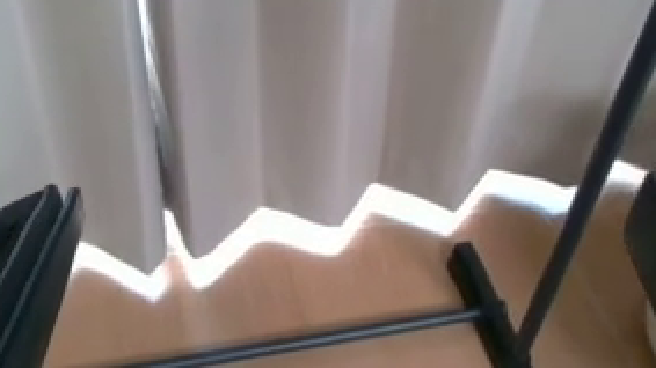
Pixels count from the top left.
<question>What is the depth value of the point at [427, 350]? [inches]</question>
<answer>39.3</answer>
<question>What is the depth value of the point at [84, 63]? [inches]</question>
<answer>31.8</answer>
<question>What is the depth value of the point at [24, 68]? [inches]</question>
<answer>32.1</answer>
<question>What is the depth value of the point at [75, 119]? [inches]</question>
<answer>33.9</answer>
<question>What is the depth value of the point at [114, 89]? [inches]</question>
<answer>32.4</answer>
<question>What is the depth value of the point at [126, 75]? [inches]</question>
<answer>31.9</answer>
